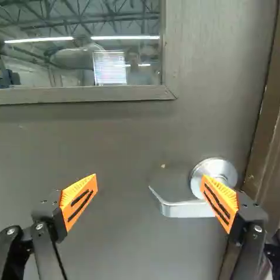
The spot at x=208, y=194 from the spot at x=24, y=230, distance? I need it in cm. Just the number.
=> 18
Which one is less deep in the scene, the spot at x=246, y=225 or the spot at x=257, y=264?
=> spot at x=257, y=264
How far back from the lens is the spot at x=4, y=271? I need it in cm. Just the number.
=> 8
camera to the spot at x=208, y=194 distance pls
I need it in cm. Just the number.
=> 16
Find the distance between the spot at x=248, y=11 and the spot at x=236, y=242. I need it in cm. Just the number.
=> 27
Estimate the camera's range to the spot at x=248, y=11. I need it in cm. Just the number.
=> 18
